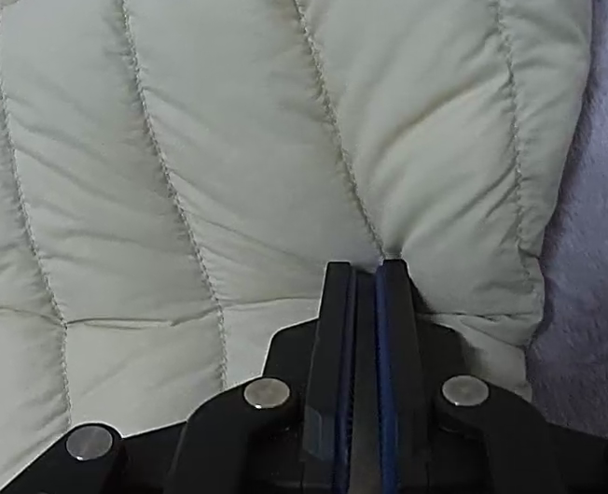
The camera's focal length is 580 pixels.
If you measured from the camera, would the surface at (88, 458) or the surface at (218, 161) be closer?
The surface at (88, 458)
The surface at (264, 312) — depth?
Approx. 4.7 inches
camera to the surface at (410, 403) distance pls
Approx. 3.1 inches
How far away from the viewer does the surface at (490, 351) sit?
Approx. 3.9 inches
